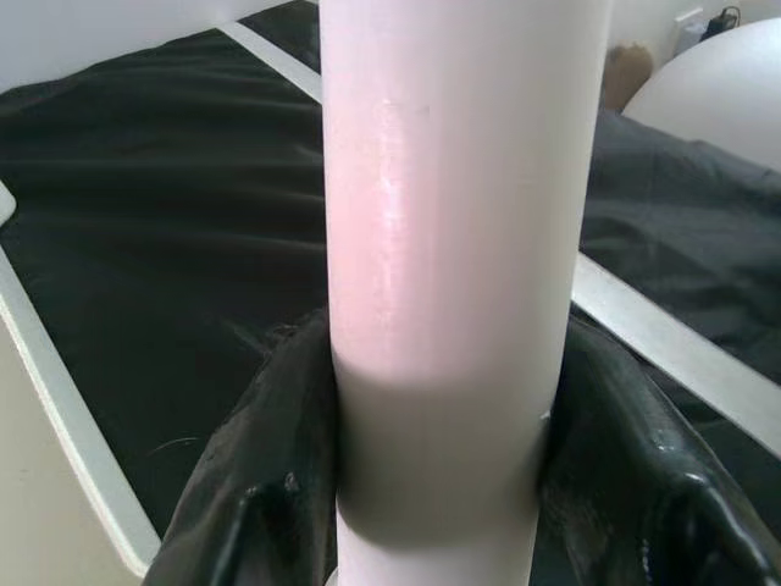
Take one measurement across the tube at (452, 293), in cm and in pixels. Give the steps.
True size ≈ 3.2 cm
Edge pixels: (330, 293), (569, 293)
Size in pixels = 569 - 330 = 239 px
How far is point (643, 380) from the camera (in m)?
0.07
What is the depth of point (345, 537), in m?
0.08
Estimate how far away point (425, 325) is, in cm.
6.1
